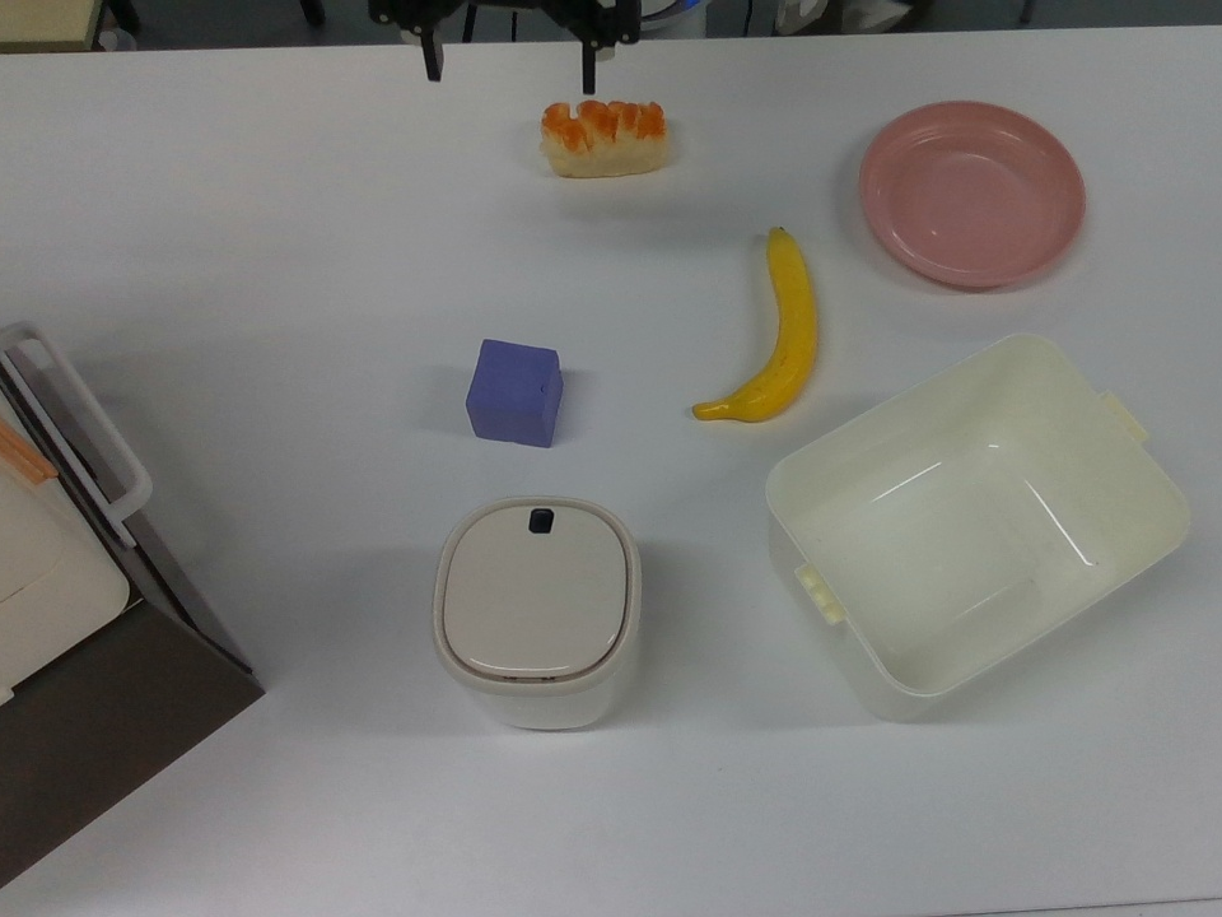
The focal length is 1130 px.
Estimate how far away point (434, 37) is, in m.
0.66
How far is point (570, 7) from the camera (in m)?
0.63
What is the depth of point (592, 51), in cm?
66.0
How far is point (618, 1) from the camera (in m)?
0.63
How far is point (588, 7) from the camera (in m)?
0.65
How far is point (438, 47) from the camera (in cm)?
67.9
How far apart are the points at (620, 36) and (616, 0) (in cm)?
2.5
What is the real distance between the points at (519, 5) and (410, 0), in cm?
6.5
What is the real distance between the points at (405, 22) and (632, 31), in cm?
12.9
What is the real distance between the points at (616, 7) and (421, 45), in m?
0.12
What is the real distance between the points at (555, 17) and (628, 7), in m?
0.04
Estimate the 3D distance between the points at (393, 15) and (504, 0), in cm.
6.7
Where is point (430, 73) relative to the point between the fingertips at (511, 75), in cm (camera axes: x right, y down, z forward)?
-4.5, 0.4, -1.6
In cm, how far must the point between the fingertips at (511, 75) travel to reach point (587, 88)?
4.8
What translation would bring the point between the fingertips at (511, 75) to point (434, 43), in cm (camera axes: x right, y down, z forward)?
-4.0, -1.0, -2.6
